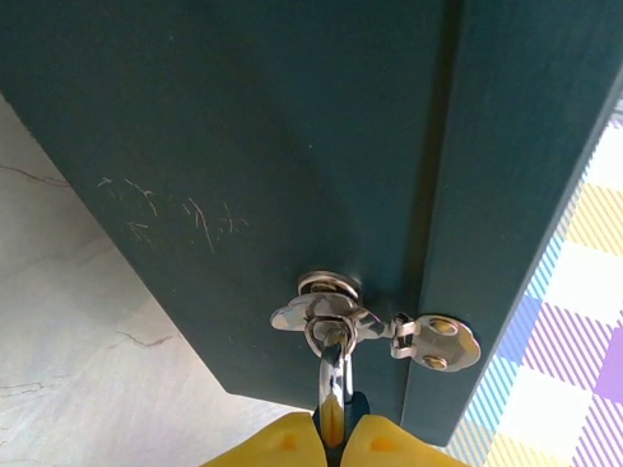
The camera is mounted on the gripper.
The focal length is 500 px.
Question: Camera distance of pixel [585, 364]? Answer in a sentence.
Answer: From the viewpoint of this photo, pixel [585, 364] is 23 inches away.

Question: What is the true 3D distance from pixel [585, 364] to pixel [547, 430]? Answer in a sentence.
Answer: The distance separating pixel [585, 364] and pixel [547, 430] is roughly 4 inches.

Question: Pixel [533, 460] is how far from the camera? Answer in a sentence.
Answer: Seen from the camera, pixel [533, 460] lies at a depth of 22 inches.

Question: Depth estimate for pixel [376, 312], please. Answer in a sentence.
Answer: The distance between the lens and pixel [376, 312] is 4 inches.

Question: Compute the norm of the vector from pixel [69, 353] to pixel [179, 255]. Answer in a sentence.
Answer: The vector from pixel [69, 353] to pixel [179, 255] has a length of 2 inches.

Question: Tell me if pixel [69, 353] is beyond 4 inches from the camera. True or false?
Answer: True.

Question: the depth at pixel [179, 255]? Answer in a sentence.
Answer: Pixel [179, 255] lies at roughly 4 inches from the camera.

